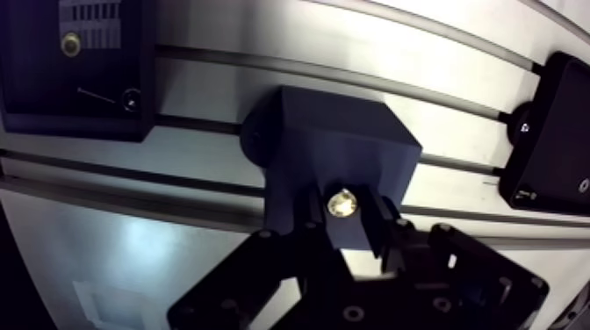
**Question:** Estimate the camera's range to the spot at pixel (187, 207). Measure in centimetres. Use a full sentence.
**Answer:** From where the picture was taken, the spot at pixel (187, 207) is about 26.8 centimetres away.

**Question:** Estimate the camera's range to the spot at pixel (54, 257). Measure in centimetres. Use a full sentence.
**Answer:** From where the picture was taken, the spot at pixel (54, 257) is about 28.0 centimetres away.

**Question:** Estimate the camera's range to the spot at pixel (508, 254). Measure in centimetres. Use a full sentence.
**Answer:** From where the picture was taken, the spot at pixel (508, 254) is about 29.6 centimetres away.

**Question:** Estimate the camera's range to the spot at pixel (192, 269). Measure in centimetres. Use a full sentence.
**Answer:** From where the picture was taken, the spot at pixel (192, 269) is about 28.5 centimetres away.

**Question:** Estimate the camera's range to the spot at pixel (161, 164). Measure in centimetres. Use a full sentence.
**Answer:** From where the picture was taken, the spot at pixel (161, 164) is about 24.6 centimetres away.

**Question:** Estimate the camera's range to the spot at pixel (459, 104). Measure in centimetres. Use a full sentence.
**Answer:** From where the picture was taken, the spot at pixel (459, 104) is about 23.4 centimetres away.

